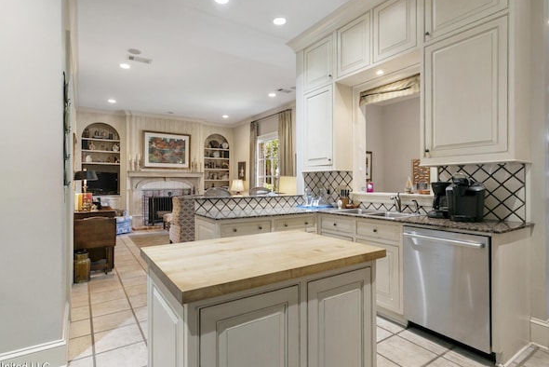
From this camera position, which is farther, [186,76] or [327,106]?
[186,76]

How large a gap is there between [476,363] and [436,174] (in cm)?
152

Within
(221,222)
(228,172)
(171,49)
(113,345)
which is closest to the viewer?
(113,345)

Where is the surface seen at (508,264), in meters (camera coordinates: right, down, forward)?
(1.59, 0.55, 2.05)

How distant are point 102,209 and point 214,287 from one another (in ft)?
13.8

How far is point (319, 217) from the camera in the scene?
3331mm

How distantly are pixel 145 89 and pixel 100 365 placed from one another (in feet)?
17.3

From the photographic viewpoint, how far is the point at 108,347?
85.6 inches

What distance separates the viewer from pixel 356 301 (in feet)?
4.44

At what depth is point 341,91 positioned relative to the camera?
3.50 m

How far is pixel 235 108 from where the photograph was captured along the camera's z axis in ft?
24.8

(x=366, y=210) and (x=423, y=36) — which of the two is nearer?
(x=423, y=36)

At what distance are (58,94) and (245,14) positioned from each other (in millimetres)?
2126

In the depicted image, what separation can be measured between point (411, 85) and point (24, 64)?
3242 millimetres

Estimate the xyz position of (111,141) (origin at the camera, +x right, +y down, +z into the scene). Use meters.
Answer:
(-4.41, -1.14, 7.87)

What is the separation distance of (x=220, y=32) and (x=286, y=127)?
11.9 ft

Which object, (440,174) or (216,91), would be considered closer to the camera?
(440,174)

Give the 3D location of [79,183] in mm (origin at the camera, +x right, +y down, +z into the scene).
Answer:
(-4824, 12, 7184)

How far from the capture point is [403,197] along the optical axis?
311cm

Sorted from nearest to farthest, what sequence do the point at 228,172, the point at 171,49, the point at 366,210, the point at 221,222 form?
the point at 221,222
the point at 366,210
the point at 171,49
the point at 228,172

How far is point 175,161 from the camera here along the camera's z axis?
27.5 feet

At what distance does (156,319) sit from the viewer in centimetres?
122

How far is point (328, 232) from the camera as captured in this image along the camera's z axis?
10.6 feet
